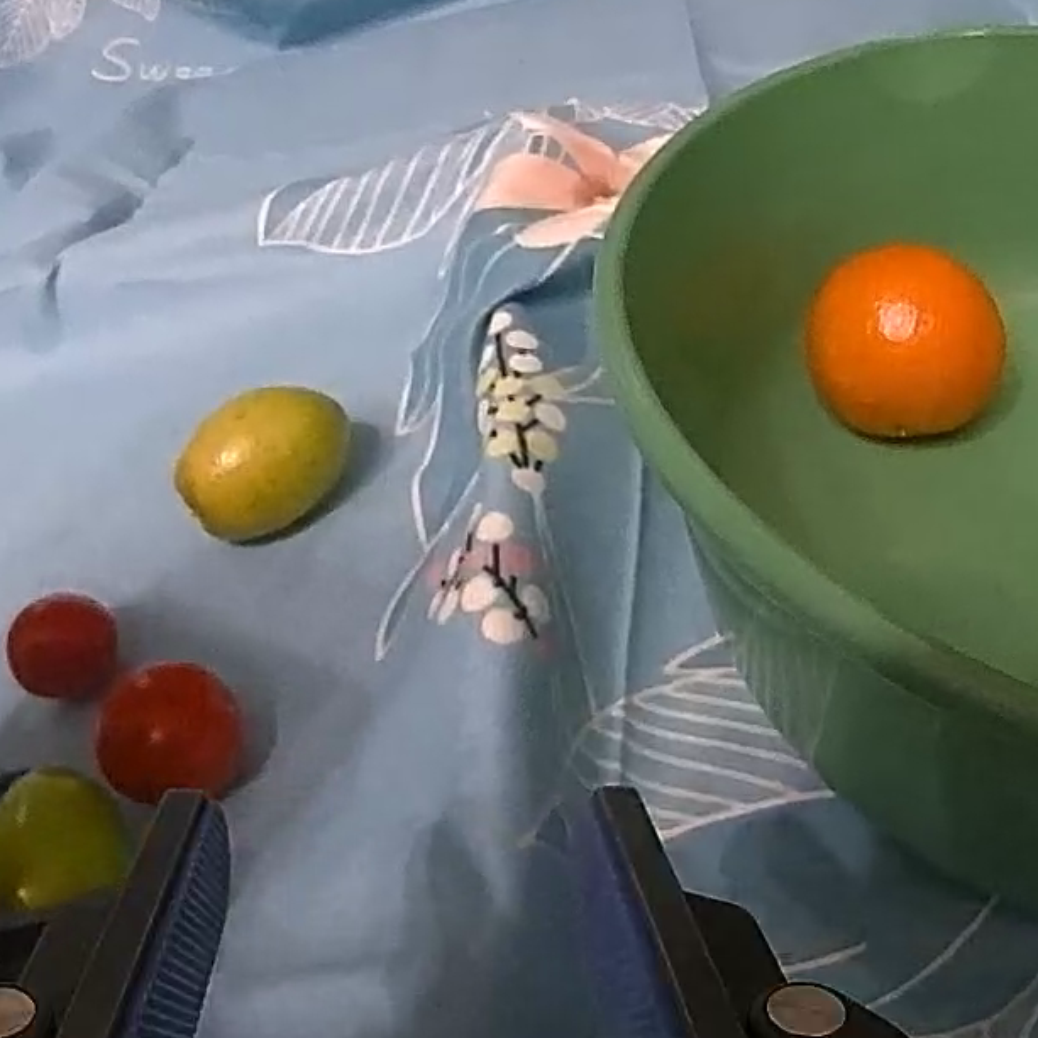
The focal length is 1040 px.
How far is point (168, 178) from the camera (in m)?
0.437
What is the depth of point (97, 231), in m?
0.391
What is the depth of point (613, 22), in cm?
43.1
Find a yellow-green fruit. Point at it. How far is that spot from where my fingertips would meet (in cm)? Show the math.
Where the fingertips would meet: at (419, 835), depth: about 12.9 cm
Yellow-green fruit: at (268, 459), depth: about 25.1 cm
Ahead = object depth - fingertip depth = 25.1 - 12.9 = 12.2 cm
Right of the fingertips: about -3.6 cm
Down from the fingertips: about -5.8 cm
Total distance = sqrt(ahead^2 + right^2 + down^2) = sqrt(12.2^2 + (-3.6)^2 + (-5.8)^2) = 14.0 cm
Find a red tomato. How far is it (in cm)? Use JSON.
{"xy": [165, 734], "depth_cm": 20.3}
